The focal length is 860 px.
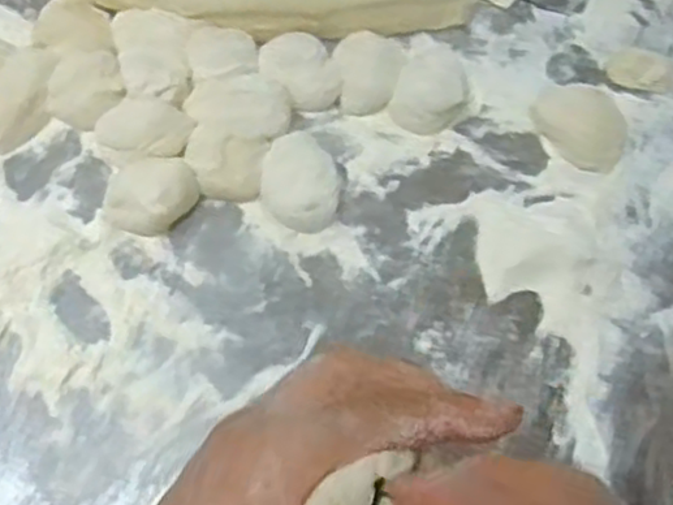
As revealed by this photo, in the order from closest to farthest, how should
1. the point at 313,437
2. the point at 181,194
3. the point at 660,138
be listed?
the point at 313,437, the point at 181,194, the point at 660,138

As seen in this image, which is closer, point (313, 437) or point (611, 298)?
point (313, 437)

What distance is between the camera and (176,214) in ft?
1.833

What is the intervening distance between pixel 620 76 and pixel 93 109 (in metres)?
0.382

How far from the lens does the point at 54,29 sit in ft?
1.881

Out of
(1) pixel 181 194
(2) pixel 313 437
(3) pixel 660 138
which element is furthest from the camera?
(3) pixel 660 138

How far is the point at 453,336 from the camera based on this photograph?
21.61 inches

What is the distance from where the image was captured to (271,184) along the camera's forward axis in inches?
21.68

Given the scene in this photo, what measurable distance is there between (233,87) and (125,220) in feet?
0.387

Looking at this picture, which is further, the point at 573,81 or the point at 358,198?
the point at 573,81

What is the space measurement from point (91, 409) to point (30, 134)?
198 millimetres

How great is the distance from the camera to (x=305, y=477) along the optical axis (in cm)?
26.1

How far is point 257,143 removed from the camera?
0.570 metres

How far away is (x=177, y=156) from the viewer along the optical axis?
0.557 metres

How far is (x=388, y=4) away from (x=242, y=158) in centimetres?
17.4

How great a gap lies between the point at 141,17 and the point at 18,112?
0.110m

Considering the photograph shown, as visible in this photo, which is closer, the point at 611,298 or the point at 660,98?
the point at 611,298

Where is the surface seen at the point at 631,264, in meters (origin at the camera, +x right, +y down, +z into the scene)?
(0.186, 0.005, 0.587)

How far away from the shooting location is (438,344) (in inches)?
21.38

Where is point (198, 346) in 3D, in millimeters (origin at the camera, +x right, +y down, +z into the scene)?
(-87, 57, 525)

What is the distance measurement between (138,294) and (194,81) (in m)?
0.152

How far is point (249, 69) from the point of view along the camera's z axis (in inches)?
23.19

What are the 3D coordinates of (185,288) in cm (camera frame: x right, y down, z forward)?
(-9.8, 2.2, 54.2)
